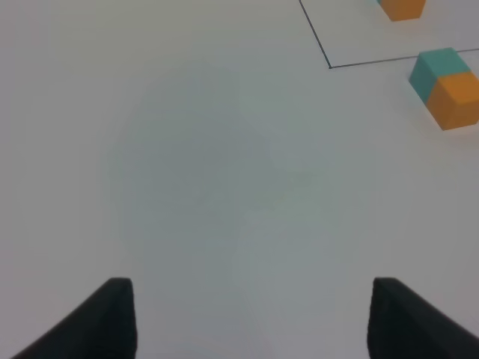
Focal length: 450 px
Query: The gripper needs to line up with the orange cube located at (456, 100); what side-to-side move does that take?
[A] 21.0cm to the right
[B] 21.0cm to the left
Result: A
Query: Left or right of the claw is the teal cube located at (432, 69)?
[A] right
[B] left
Result: A
Query: Tool tip moves 25cm along its heading. Still short of the teal cube located at (432, 69) afterwards?
[A] No
[B] Yes
Result: B
